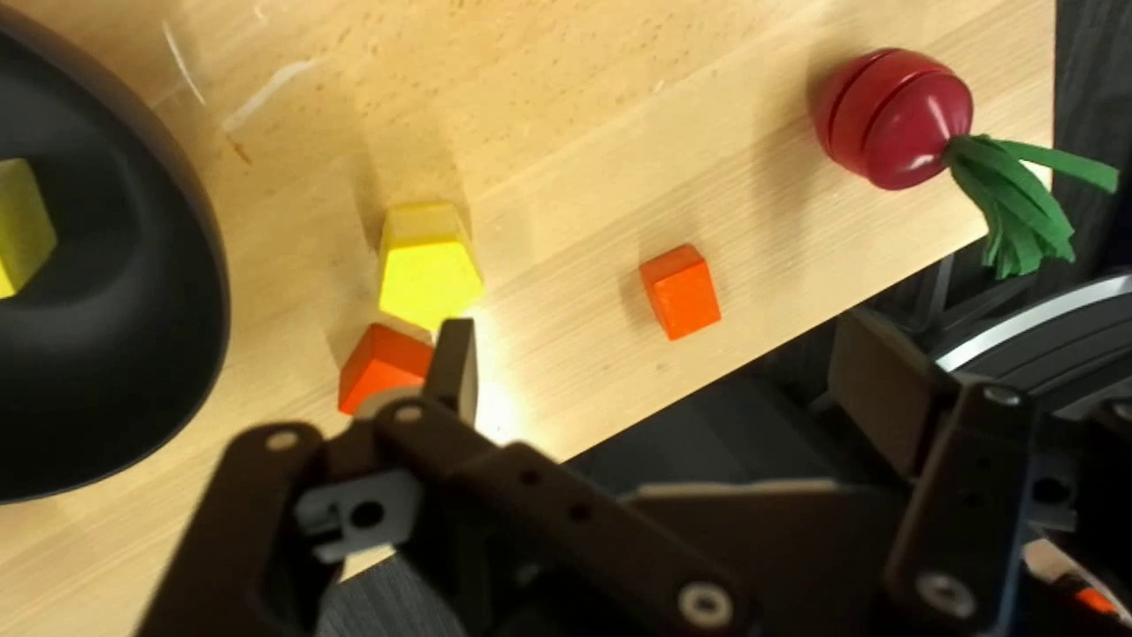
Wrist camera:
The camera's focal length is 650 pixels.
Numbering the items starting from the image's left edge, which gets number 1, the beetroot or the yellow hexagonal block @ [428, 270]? the yellow hexagonal block
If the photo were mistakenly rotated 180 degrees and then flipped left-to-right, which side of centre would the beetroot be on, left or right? right
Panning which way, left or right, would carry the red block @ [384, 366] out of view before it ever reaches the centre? right
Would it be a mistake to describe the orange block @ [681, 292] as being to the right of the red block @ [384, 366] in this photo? no
